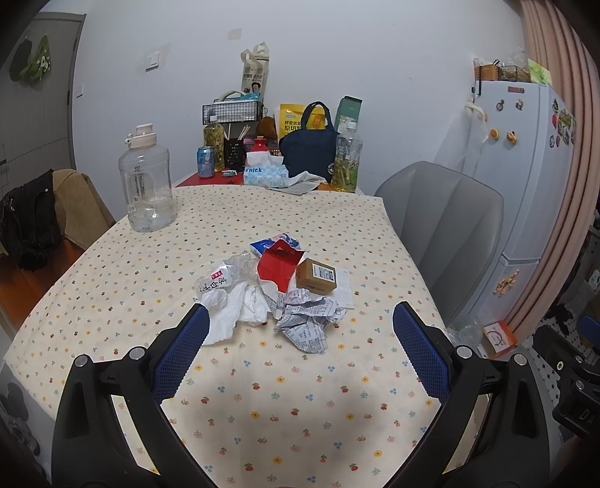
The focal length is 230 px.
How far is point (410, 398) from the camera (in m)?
0.182
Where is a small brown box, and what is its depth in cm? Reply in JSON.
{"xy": [316, 277], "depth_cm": 28.0}
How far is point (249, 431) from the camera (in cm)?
15.0
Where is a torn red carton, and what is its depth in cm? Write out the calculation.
Position in the image: (279, 265)
Edge pixels: (257, 271), (289, 282)
Apparent span = √((289 − 257)² + (282 − 271)²) = 34 px
Physical span ≈ 4.4 cm
Distance from the camera = focal length × physical span / apparent span = 230 × 4.4 / 34 = 29.8 cm
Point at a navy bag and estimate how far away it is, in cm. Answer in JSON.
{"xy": [309, 154], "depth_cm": 76.1}
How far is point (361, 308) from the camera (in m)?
0.305
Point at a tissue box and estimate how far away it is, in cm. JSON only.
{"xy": [266, 175], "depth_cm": 68.0}
